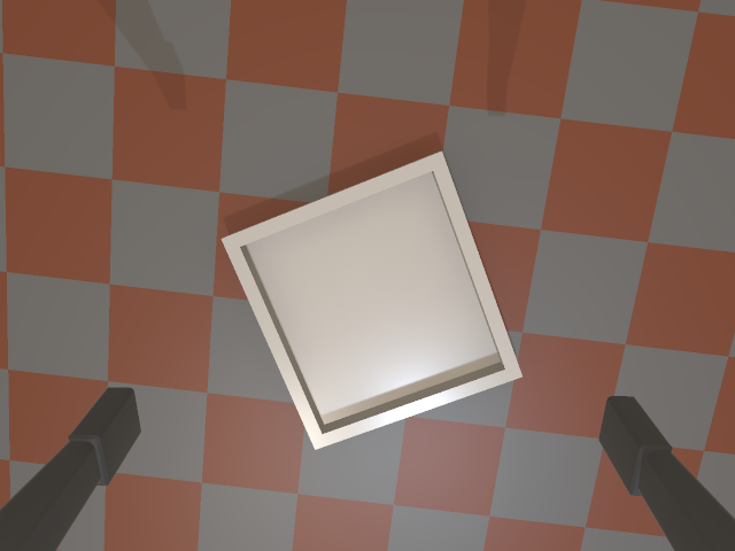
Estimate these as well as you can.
Based on this photo, what's the distance between the spot at pixel (x=216, y=217) and the tray located at (x=374, y=302) in cm?

7.5 centimeters

What's the distance between the spot at pixel (x=597, y=546) and the spot at pixel (x=396, y=290) in cm?

15.5 centimeters

I want to know how far the spot at pixel (x=319, y=251) is from the camera. I need it in cm.

22.9 centimeters

What's the distance to the tray located at (x=374, y=302) from the camera position in cm?

23.3 centimeters

Would the spot at pixel (x=411, y=363) be more than 40 centimeters from the camera in this shot? (Y/N)

N

